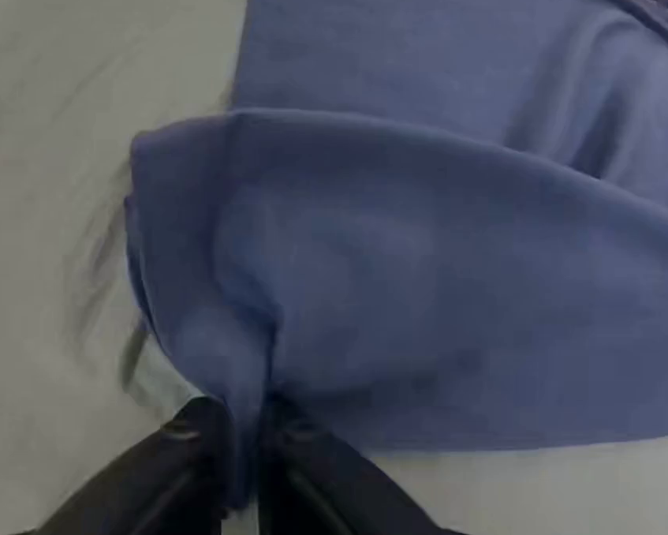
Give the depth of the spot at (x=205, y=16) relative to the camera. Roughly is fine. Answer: I'd estimate 173 mm.
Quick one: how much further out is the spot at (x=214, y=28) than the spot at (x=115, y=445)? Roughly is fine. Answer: My estimate is 63 mm.
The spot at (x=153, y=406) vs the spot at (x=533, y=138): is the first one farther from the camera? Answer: no
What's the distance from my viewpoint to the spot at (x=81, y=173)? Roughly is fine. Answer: The camera is 132 mm from the spot at (x=81, y=173).
